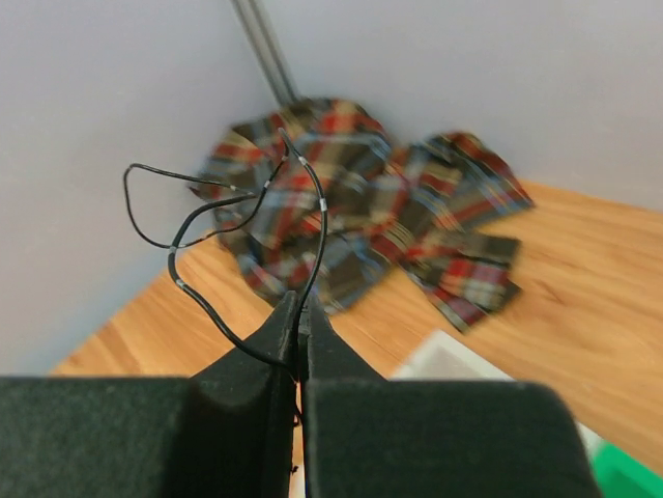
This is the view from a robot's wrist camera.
Taking depth into account, the spot at 111,299 and the spot at 402,294 are forty-three centimetres apart.
The estimated depth of the spot at 658,117 from the camera is thirty-seven centimetres.
As far as I can tell, the spot at 402,294 is forty-seven centimetres from the camera.
From the lens, the spot at 194,357 is about fifty centimetres away.
The distance of the spot at 328,241 from the spot at 194,357 is about twenty centimetres.
